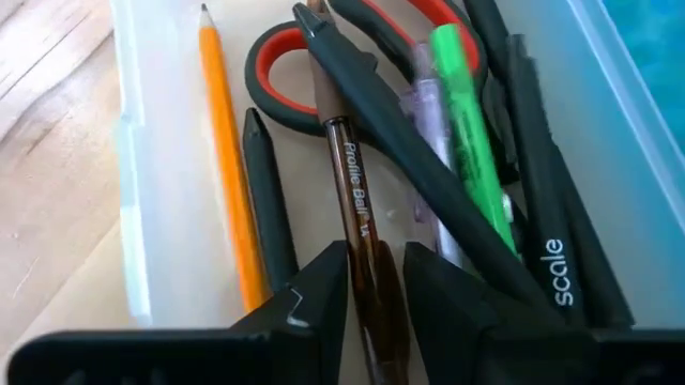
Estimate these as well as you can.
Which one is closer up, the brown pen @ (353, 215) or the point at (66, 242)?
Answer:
brown pen @ (353, 215)
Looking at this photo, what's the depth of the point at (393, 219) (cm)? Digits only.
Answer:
13.0
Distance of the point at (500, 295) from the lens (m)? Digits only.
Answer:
0.070
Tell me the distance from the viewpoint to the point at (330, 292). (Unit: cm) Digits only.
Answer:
7.2
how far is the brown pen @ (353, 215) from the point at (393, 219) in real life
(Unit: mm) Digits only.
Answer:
26
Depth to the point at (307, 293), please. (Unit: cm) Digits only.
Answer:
7.1
